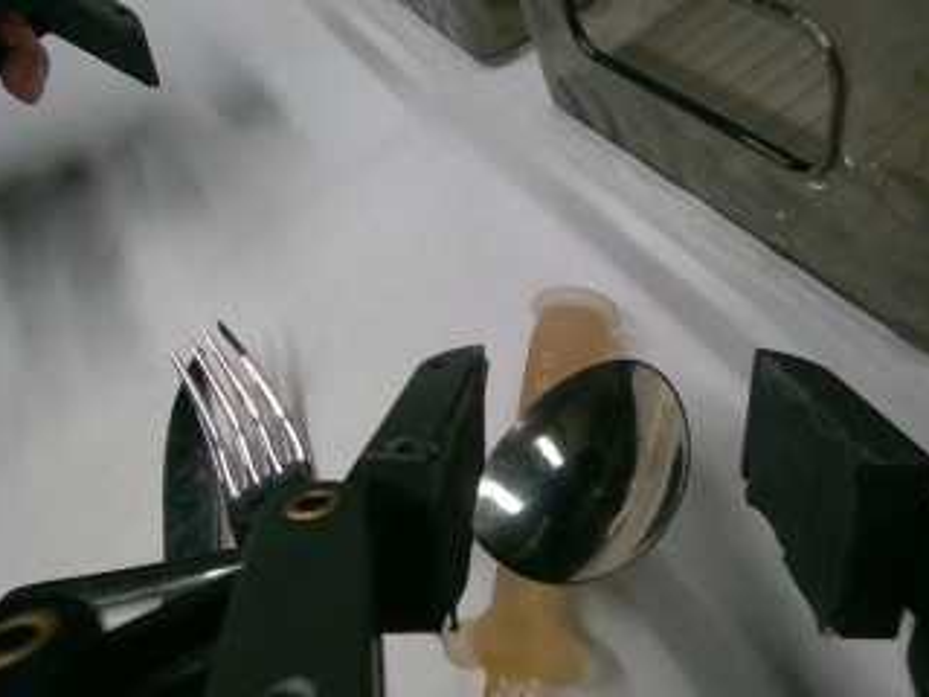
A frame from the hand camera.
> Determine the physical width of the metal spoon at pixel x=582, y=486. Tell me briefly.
Looks like 1.1in.
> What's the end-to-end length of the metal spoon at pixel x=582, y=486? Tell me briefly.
Looks like 1.5in.
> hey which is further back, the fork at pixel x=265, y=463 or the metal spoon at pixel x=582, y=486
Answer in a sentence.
The fork, it's more distant.
